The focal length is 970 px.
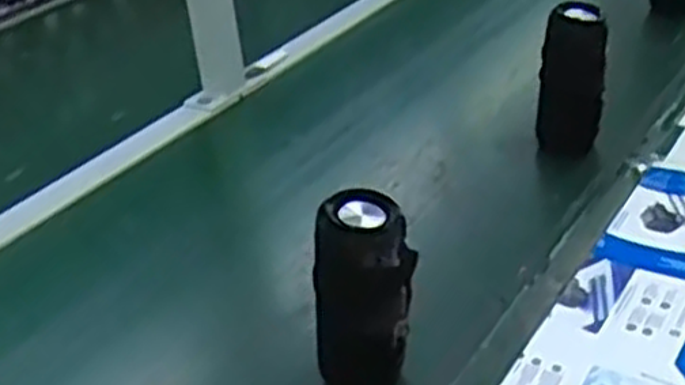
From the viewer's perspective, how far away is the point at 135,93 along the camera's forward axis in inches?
70.83

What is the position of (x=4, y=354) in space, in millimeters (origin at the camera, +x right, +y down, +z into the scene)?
(-314, 150, 906)

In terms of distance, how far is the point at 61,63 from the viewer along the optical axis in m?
1.735

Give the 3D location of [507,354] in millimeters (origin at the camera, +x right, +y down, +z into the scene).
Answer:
(124, 122, 725)

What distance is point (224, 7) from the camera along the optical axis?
1195mm

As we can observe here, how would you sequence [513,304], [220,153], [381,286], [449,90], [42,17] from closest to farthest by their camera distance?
[381,286] < [513,304] < [220,153] < [449,90] < [42,17]

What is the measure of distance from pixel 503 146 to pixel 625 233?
0.239 metres

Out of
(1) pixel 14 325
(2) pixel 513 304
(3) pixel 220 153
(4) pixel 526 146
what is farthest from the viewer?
(3) pixel 220 153

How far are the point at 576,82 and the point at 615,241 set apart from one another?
0.673 ft

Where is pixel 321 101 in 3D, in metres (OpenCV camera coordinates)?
(-0.028, -0.123, 1.305)

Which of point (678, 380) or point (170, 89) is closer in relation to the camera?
point (678, 380)

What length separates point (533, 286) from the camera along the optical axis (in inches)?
31.49

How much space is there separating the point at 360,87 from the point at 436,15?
0.221 meters

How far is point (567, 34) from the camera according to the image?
96.3 cm

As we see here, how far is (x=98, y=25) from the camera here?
1771mm

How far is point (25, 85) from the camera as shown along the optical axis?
1.690 meters

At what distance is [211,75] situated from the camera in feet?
4.076

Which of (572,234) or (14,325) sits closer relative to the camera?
(572,234)

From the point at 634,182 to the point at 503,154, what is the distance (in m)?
0.170

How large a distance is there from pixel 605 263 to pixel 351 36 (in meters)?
0.642

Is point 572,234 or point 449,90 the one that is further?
point 449,90

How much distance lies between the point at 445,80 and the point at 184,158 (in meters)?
0.473

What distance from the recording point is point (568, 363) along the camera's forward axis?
71.1 cm
